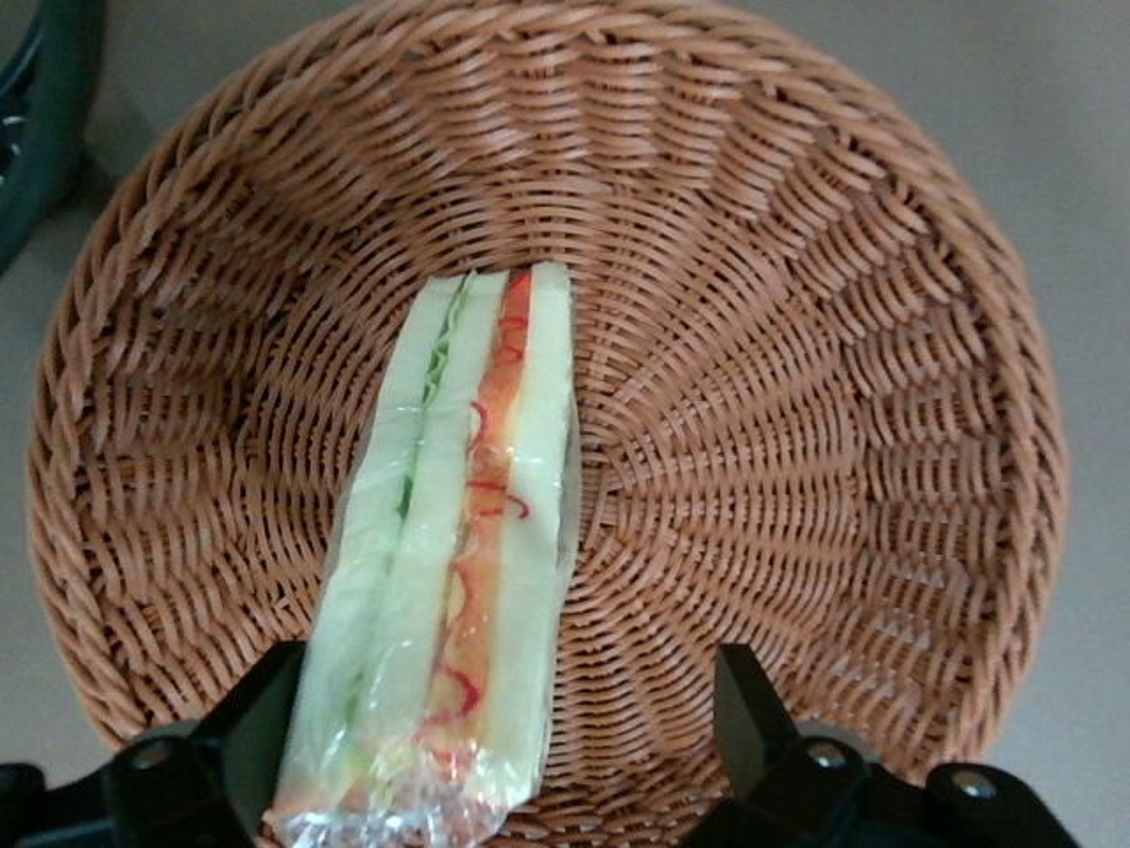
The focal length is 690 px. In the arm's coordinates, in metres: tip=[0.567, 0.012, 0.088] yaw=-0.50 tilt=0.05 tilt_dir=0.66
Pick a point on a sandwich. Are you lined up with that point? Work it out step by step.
Sandwich: at (463, 566)
Going straight down, the gripper lands at: (519, 652)
Offset right in the image: about -0.010 m
Offset up in the image: about 0.026 m
Image right, in the arm's axes = (cos(yaw), sin(yaw)) = (cos(-0.50), sin(-0.50)) = (0.878, -0.479)
Image up, in the arm's axes = (-sin(yaw), cos(yaw)) = (0.479, 0.878)
Move = offset right * image right + offset up * image up = -0.010 * (0.878, -0.479) + 0.026 * (0.479, 0.878) = (0.004, 0.028) m
New position = tip + move = (0.567, 0.012) + (0.004, 0.028) = (0.571, 0.040) m
Distance to move = sqrt(0.004^2 + 0.028^2) = 0.028 m
Lined up (within 0.02 m)? 0.028 >= 0.02, so no
